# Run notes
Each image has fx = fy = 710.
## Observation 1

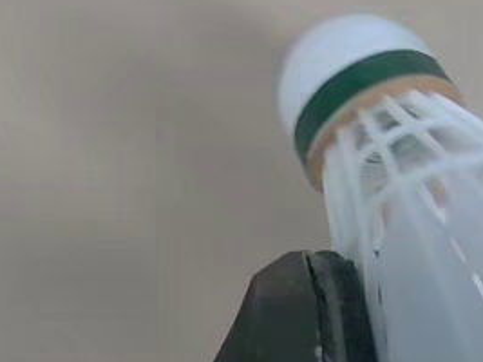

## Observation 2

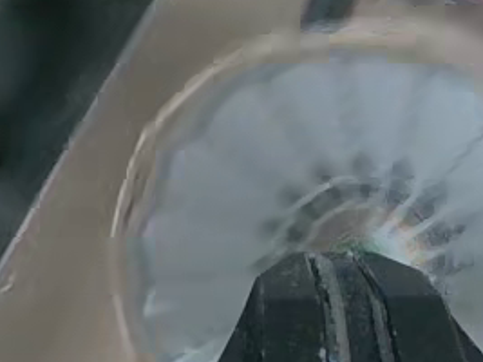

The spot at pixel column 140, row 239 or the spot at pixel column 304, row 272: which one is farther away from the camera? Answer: spot at pixel column 140, row 239
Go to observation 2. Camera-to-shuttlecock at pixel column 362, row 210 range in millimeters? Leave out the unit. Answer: 108
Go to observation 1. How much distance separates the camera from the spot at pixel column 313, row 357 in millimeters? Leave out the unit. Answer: 64
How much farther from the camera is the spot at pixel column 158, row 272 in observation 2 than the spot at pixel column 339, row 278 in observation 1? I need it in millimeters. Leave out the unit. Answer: 30
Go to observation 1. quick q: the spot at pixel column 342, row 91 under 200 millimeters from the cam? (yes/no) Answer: yes
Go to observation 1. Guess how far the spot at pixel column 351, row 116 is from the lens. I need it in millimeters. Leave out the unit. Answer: 97
